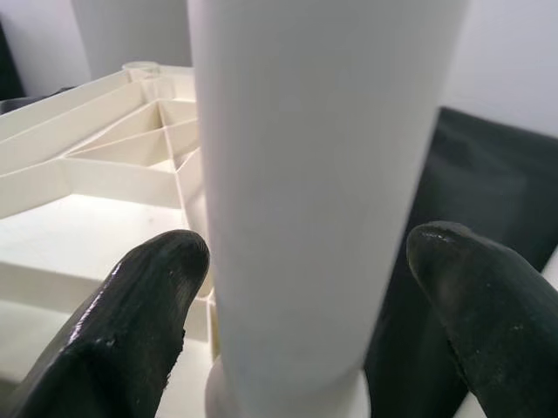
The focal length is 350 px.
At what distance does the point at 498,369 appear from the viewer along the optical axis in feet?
0.212

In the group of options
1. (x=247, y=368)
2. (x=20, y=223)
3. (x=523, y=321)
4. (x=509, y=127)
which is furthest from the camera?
(x=509, y=127)

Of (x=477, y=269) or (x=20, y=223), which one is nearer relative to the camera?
(x=477, y=269)

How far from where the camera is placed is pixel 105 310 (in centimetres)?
6.0

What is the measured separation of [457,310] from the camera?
7.8cm

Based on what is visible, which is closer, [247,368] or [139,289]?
[139,289]

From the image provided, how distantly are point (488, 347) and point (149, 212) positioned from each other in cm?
27.1

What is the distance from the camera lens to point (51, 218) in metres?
0.274

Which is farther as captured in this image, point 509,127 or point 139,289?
point 509,127

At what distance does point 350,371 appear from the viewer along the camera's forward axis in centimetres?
10.0

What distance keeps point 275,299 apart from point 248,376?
28 millimetres

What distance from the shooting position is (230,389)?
10.1cm

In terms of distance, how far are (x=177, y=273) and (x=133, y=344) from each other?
1.9 cm

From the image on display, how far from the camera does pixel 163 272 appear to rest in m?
0.073

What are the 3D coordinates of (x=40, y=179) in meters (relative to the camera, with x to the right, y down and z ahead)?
(-0.199, -0.020, 0.298)

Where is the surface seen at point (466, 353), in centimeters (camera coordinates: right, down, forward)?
(3.9, 3.1, 7.3)

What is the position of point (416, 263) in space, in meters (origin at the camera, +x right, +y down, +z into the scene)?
(0.037, 0.016, 0.093)

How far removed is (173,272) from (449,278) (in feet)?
0.203

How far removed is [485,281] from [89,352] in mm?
72

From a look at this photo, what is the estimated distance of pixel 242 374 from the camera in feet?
0.309

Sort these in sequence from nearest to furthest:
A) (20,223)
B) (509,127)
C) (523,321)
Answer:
(523,321) → (20,223) → (509,127)

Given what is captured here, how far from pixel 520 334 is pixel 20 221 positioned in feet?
1.025

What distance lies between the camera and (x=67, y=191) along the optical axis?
30.9cm
